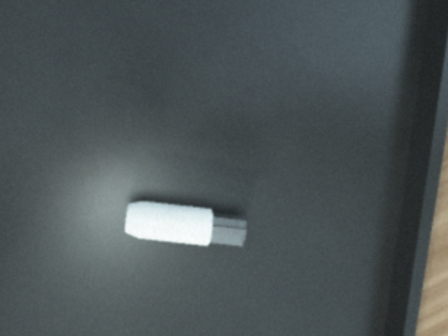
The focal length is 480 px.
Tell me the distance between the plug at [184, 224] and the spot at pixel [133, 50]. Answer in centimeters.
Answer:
7.5
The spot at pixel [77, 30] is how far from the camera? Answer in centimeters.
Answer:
19.3
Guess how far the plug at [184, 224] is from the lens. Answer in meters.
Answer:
0.202
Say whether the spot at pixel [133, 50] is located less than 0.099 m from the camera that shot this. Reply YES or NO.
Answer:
NO
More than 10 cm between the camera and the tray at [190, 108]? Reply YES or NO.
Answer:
YES
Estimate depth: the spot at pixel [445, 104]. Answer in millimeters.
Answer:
203
